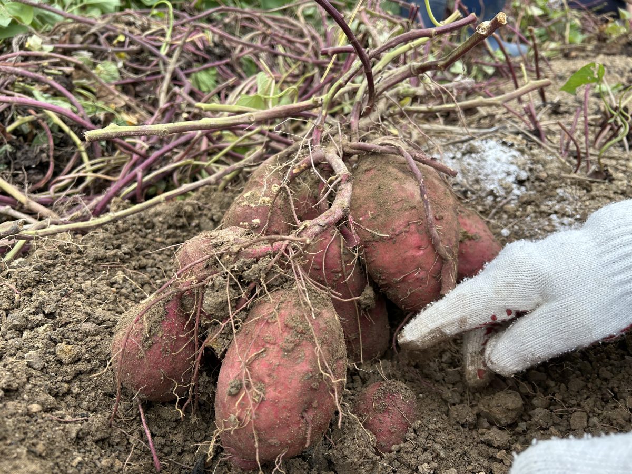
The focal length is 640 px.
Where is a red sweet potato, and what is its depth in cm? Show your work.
Position in the image: (280, 379)
Opposite edges: (246, 467), (310, 293)
Apparent size = √((310 − 246)² + (467 − 293)²) = 185 px
Actual size ≈ 12.2 cm
Distance from the camera = focal length × actual size ÷ apparent size = 640 × 12.2 ÷ 185 = 42.2 cm
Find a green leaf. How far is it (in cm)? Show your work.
Position in the image: (584, 77)
Opposite edges: (561, 89), (603, 67)
Apparent size = √((603 − 561)² + (89 − 67)²) = 47 px
Actual size ≈ 4.5 cm
Distance from the camera = focal length × actual size ÷ apparent size = 640 × 4.5 ÷ 47 = 61.3 cm
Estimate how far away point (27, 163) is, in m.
0.64
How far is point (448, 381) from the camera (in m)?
0.52
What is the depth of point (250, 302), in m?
0.45
